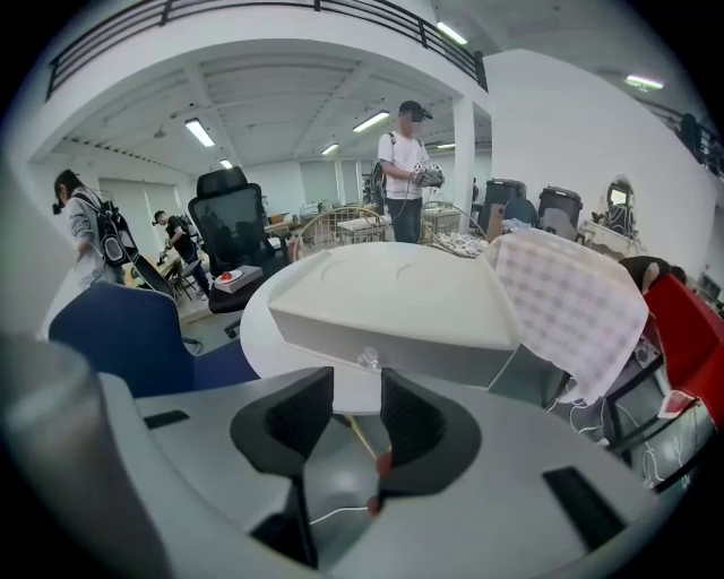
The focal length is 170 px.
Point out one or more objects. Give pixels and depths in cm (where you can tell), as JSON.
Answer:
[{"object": "box", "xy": [396, 300], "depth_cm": 15.7}, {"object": "small clear knob", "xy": [368, 360]}]

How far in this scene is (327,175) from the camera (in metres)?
5.031

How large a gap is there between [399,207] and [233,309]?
1355mm

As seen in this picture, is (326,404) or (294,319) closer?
(326,404)

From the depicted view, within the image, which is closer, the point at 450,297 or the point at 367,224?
the point at 450,297

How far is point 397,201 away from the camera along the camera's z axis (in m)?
1.299

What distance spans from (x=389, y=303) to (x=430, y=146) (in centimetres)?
655.8

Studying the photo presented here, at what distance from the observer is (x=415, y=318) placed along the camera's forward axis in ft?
0.442

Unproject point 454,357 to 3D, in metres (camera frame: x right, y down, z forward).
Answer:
(0.074, 0.056, 0.119)

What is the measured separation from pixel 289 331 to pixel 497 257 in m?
0.754

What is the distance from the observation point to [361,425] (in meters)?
0.644

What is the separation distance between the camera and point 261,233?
1.100 metres

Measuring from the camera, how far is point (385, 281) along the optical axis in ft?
0.613

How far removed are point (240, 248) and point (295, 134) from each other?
4.078 m

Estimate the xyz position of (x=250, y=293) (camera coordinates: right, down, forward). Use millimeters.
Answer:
(-563, 37, 792)

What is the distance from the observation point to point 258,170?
14.104 feet

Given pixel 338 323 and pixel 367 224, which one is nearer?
pixel 338 323

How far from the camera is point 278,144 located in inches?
138.00
